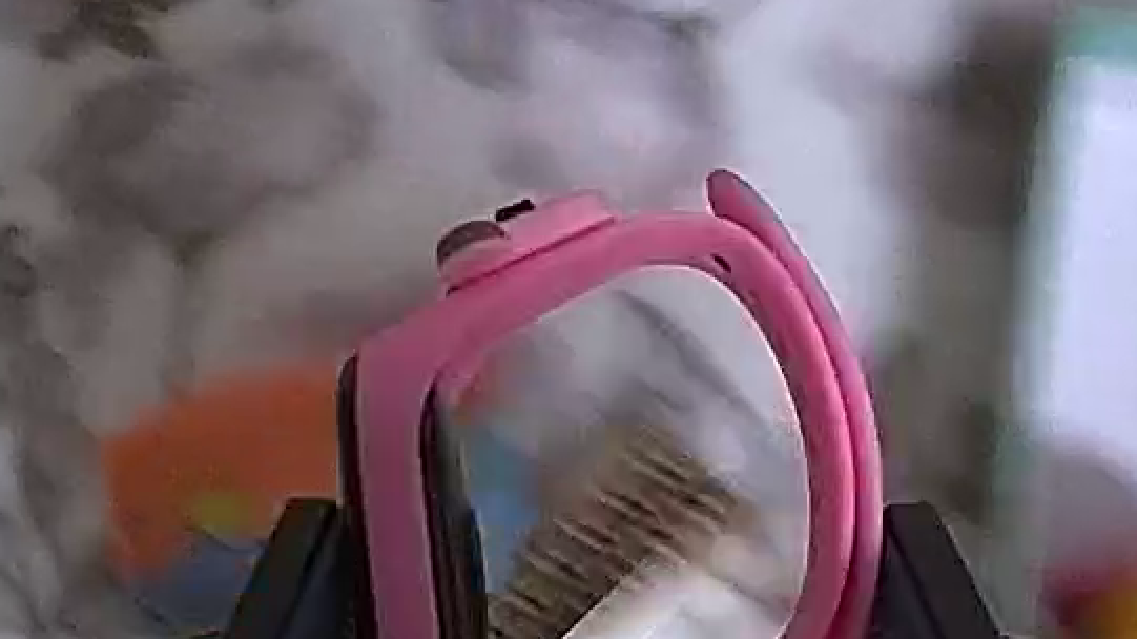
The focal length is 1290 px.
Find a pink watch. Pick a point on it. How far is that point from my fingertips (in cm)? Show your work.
Where the fingertips would meet: pixel (605, 545), depth ≈ 12.9 cm
Pink watch: pixel (530, 261), depth ≈ 12.0 cm
Ahead = object depth - fingertip depth = 12.0 - 12.9 = -0.9 cm
Right of the fingertips ≈ -0.7 cm
Down from the fingertips ≈ -3.0 cm
Distance = √(ahead² + right² + down²) = √((-0.9)² + (-0.7)² + (-3.0)²) = 3.2 cm
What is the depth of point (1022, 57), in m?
0.236
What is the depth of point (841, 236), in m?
0.229
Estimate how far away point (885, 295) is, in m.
0.224
